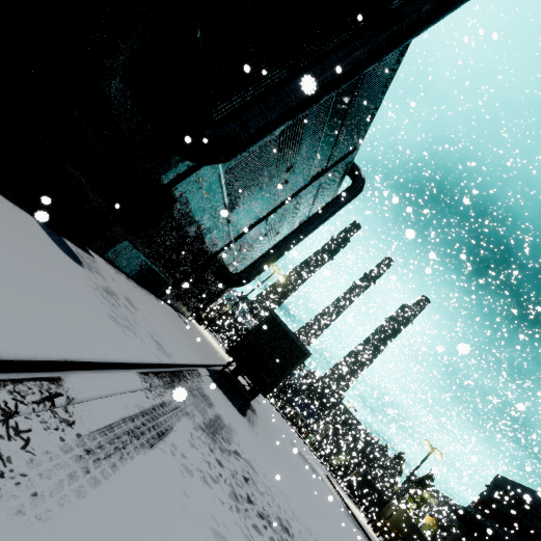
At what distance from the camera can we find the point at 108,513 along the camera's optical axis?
2786mm

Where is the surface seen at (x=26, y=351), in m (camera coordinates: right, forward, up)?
(-2.13, 3.05, -0.72)

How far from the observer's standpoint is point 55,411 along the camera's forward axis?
130 inches

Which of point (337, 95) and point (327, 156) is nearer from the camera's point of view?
point (337, 95)

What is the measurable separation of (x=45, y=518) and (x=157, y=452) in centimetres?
235

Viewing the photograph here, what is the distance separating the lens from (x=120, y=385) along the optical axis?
16.2ft

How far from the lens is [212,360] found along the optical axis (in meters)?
17.2

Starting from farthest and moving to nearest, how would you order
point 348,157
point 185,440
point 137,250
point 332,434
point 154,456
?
point 332,434 → point 348,157 → point 137,250 → point 185,440 → point 154,456

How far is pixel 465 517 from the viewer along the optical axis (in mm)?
22663

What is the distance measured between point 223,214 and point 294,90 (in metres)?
3.80

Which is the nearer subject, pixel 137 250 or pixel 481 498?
pixel 137 250

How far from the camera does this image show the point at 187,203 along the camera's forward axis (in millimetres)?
12681

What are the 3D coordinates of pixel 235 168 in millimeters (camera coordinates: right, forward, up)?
(-1285, 13096, 3821)

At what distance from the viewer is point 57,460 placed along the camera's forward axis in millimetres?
2794

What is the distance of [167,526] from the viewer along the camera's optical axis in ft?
10.9

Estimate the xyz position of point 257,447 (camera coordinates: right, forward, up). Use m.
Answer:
(-0.46, 11.42, -6.28)

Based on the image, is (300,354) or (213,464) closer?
(213,464)

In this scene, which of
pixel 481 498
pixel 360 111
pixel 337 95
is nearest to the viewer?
pixel 337 95

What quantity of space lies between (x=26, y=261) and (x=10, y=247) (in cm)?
24

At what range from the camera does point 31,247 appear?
18.6ft

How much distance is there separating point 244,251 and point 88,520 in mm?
20178

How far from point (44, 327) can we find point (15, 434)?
4.61 ft

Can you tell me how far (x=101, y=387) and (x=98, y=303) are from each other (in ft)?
8.58
